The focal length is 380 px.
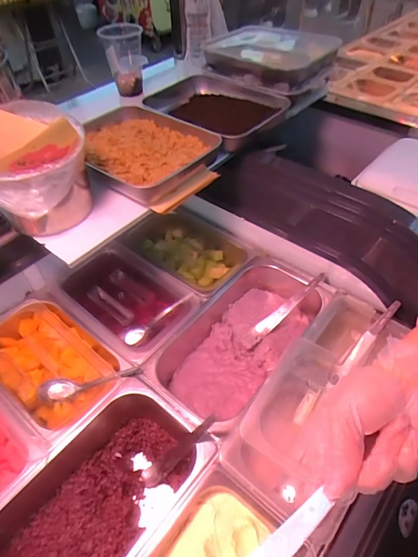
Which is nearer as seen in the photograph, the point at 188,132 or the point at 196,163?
the point at 196,163

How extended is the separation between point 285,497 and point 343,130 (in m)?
0.752

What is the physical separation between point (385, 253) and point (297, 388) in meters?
0.323

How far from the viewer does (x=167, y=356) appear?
0.658m

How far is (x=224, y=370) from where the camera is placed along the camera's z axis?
2.115 feet

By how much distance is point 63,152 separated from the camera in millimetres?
510

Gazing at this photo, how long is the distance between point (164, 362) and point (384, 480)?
0.420 metres

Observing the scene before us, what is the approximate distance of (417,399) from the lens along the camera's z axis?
11.82 inches

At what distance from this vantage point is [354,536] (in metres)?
0.423

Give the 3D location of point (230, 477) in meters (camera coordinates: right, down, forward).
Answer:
(0.028, 0.252, 0.481)

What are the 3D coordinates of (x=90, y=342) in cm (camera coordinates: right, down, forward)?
(-20.1, 10.9, 64.5)

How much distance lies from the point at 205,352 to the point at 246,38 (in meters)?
0.657

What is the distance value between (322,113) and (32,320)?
0.735 m

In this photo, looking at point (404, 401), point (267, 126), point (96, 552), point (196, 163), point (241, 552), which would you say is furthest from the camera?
point (267, 126)

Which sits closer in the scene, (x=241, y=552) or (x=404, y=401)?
(x=404, y=401)

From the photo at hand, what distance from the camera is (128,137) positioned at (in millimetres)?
661

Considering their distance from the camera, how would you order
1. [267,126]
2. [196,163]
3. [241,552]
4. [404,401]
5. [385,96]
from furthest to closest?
1. [385,96]
2. [267,126]
3. [196,163]
4. [241,552]
5. [404,401]

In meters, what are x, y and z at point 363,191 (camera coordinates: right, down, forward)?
(0.250, -0.141, 0.616)

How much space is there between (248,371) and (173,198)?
1.012 feet

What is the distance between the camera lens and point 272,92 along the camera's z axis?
2.414 ft

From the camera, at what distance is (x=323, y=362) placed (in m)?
0.566

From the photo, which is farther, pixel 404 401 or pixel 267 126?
pixel 267 126

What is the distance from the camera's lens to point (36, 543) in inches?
19.67
